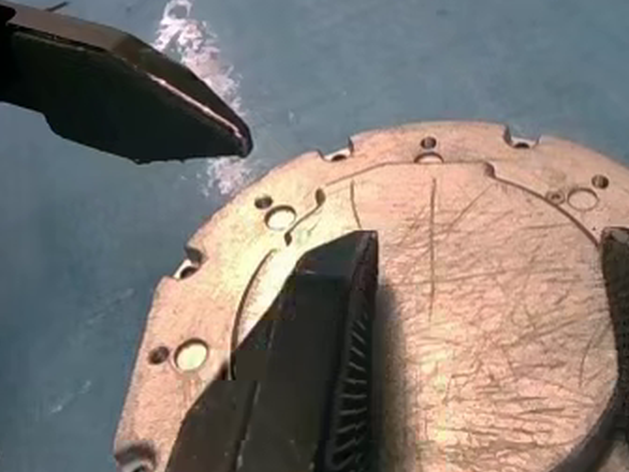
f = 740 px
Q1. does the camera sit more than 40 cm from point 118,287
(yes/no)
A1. No

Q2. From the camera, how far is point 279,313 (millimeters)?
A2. 82 mm

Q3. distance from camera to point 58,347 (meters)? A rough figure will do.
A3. 0.18 m

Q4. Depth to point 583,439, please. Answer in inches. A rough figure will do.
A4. 3 in

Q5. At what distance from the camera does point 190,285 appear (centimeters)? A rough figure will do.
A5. 12 cm

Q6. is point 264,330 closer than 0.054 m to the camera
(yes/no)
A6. No

